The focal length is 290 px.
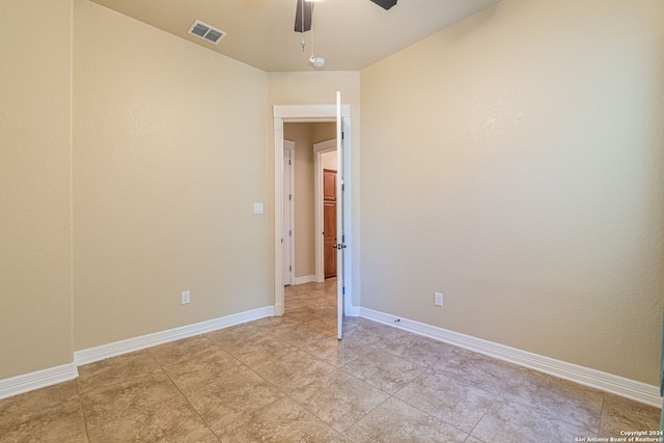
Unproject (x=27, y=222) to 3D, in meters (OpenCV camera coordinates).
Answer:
(-2.13, 0.01, 1.99)

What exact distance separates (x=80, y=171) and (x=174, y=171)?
0.71 m

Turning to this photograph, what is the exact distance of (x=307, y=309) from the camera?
376 cm

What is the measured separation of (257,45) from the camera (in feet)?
9.66

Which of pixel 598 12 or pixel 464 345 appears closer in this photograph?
pixel 598 12

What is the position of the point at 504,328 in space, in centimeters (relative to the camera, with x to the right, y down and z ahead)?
(147, 91, 243)

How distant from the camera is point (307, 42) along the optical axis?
288cm

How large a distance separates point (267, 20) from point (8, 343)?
3153 millimetres

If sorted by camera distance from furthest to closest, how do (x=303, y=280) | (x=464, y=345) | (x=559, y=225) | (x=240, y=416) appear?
(x=303, y=280) > (x=464, y=345) > (x=559, y=225) > (x=240, y=416)

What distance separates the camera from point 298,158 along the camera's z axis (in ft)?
17.2

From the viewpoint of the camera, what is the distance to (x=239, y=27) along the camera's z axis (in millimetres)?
2668

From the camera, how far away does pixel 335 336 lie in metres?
2.91

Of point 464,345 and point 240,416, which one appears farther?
point 464,345

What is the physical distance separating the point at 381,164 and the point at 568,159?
1705mm

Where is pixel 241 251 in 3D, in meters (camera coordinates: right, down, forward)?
(-1.06, 0.35, 3.33)

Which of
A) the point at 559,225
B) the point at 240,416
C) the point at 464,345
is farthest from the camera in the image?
the point at 464,345

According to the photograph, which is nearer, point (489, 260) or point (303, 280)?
point (489, 260)

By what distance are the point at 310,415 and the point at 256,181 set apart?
2.53 metres

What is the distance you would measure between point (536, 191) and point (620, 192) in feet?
1.54

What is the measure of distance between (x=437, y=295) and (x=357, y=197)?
1.45 meters

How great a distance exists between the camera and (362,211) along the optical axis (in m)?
3.53

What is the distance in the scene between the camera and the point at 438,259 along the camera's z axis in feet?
9.37

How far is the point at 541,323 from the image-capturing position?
88.6 inches
